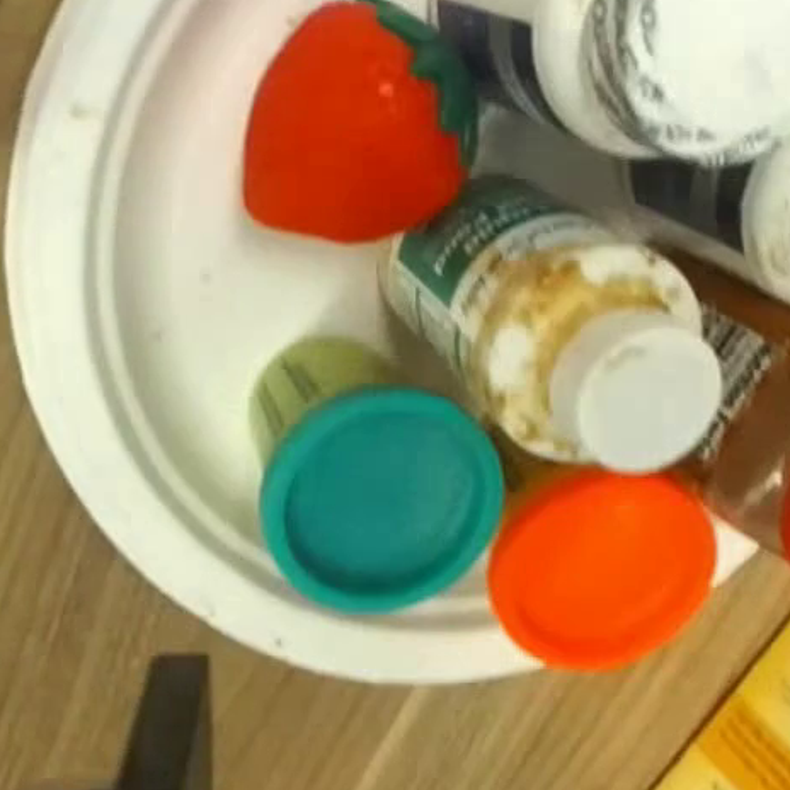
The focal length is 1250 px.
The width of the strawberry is 4.3 cm.
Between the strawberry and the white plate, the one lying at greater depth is the white plate.
